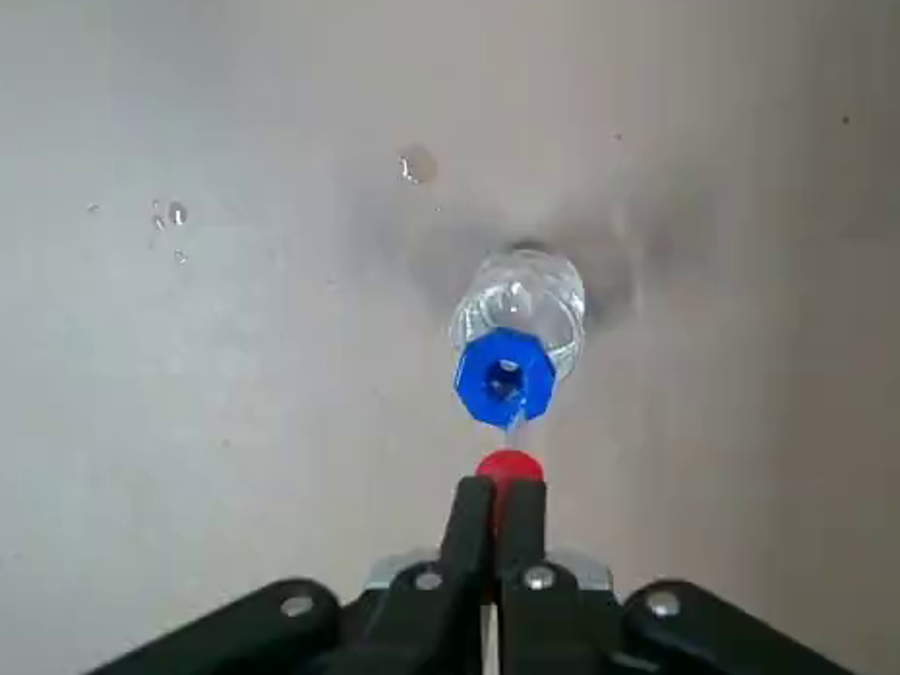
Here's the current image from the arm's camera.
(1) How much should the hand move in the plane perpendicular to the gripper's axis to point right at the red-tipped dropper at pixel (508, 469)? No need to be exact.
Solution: Right 0 cm and up 1 cm
